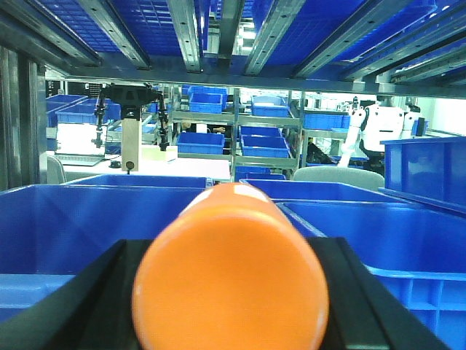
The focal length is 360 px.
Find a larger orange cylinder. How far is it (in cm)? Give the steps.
Position in the image: (230, 278)
Endpoints: (139, 266), (320, 266)
Apparent span = 320 - 139 = 181 px
Real span ≈ 4.3 cm
Depth = focal length · real span / apparent span = 360 · 4.3 / 181 = 8.6 cm
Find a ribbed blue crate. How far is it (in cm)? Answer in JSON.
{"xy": [413, 251], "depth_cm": 71.4}
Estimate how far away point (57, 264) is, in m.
0.68
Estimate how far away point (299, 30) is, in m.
0.76
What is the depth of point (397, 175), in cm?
107.8
